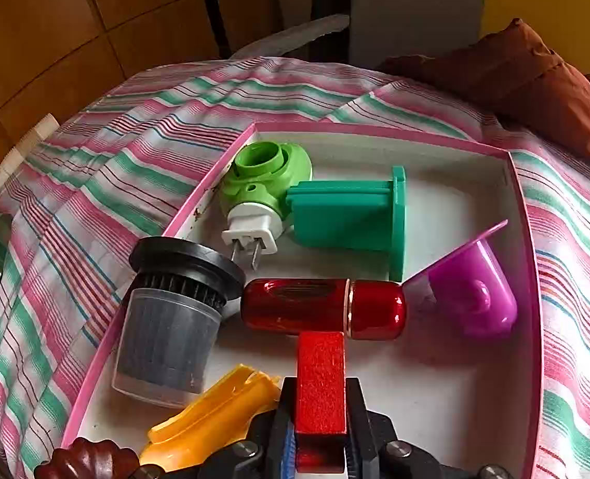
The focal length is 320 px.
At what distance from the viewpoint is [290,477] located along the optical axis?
0.068 metres

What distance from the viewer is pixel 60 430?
0.131 m

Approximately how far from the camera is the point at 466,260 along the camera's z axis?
113mm

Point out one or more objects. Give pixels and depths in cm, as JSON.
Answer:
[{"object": "red block", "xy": [320, 386], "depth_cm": 9.1}, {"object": "dark filter canister", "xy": [169, 329], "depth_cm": 11.6}, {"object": "purple cup", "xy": [475, 292], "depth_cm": 11.0}, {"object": "red capsule", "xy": [324, 309], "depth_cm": 12.6}, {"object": "green holder", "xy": [352, 217], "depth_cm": 15.2}, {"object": "lime plug", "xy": [265, 182], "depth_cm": 17.1}]

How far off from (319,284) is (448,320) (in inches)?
2.57

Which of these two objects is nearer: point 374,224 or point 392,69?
point 374,224

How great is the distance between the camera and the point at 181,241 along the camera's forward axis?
126mm

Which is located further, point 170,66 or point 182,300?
point 170,66

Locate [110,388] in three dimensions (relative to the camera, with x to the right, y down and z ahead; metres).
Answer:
(-0.097, 0.070, 0.130)

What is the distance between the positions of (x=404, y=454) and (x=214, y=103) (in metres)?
0.404

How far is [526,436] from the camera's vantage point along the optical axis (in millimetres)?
75

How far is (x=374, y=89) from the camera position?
316 millimetres

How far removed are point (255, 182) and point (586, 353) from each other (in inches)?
8.14

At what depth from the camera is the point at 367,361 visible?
131mm

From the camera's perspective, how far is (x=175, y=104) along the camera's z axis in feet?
1.335

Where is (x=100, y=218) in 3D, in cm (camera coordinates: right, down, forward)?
(-18.5, -2.9, 26.5)

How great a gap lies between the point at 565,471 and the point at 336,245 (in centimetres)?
16.6

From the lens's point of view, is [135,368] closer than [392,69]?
Yes
